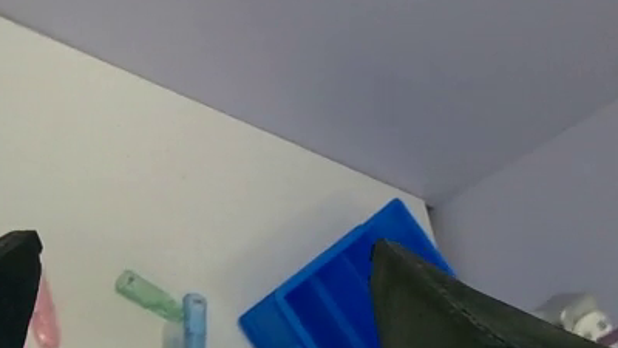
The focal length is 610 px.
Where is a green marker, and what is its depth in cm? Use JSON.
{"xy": [135, 288], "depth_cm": 65.1}
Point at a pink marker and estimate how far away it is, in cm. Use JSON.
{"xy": [45, 327], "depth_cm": 57.4}
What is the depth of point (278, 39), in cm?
81.1
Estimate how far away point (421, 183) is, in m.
1.09
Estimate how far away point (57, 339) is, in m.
0.58
